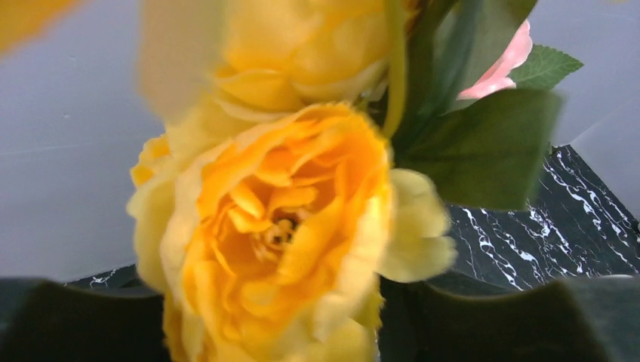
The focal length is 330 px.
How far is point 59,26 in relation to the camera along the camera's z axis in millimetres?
165

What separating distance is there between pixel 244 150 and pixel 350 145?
0.023m

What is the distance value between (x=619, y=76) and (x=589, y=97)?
4.6 cm

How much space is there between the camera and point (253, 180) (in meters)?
0.069

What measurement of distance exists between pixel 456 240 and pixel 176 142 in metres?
0.538

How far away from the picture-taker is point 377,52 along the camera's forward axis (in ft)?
0.257

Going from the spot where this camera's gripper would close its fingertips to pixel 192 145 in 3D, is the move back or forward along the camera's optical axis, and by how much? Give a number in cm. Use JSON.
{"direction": "back", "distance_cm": 7.1}

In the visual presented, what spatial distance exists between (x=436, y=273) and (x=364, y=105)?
0.144 ft

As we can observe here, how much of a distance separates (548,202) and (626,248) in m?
0.161

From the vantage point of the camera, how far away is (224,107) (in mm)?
77

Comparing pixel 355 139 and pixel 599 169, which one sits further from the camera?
pixel 599 169

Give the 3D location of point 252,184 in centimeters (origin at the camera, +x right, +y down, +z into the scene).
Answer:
(-1.3, 0.0, 6.9)

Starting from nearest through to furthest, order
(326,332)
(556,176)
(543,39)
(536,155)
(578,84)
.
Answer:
1. (326,332)
2. (536,155)
3. (543,39)
4. (578,84)
5. (556,176)

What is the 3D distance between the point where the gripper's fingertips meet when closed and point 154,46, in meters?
0.139

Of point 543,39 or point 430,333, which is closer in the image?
point 430,333

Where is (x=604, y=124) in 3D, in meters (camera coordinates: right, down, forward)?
(0.610, -0.125, 0.675)

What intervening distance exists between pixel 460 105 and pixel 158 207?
8.5 centimetres

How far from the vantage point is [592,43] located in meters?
0.403

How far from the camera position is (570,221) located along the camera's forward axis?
0.616 metres

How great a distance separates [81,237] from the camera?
327 millimetres

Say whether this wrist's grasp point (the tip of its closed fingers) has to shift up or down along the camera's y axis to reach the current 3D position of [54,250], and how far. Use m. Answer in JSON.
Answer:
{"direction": "down", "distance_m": 0.050}

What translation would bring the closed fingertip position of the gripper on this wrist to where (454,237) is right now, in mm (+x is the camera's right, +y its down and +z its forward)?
(234, 71, 387)

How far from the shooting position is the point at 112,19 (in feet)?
0.563

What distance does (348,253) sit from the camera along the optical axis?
0.064 meters

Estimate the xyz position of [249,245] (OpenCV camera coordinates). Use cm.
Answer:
(-1.4, 1.3, 6.8)

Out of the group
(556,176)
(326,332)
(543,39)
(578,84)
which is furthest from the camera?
(556,176)
